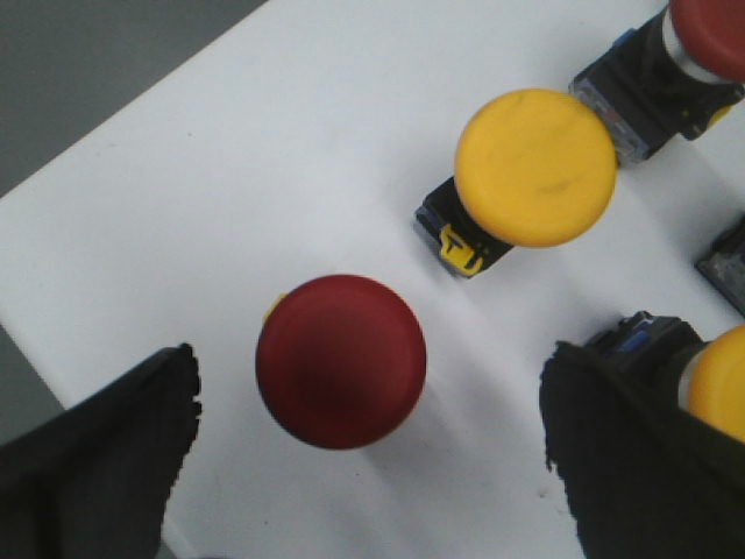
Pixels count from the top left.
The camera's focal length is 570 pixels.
Which is the closer of the two, the red button at (340, 360) or the white counter at (232, 210)?
The red button
I'm about to grab the yellow button at (534, 165). How wide is it in centimeters?
Around 3.9 centimetres
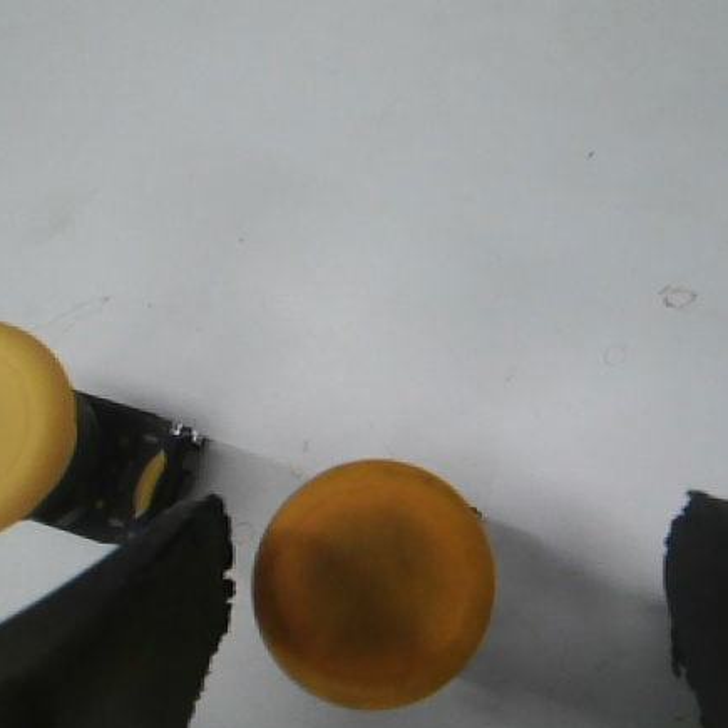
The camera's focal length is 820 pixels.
Which is the closer of the two, the yellow button at (374, 581) or the white table at (501, 199)?
The yellow button
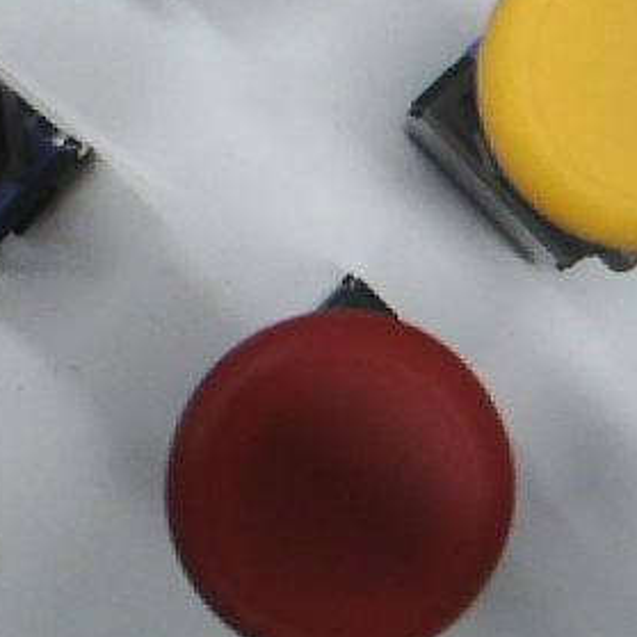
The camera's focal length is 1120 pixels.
Which is the closer of the two, the round red mushroom-head push button at (339, 480) or the white tabletop at (373, 7)?
The round red mushroom-head push button
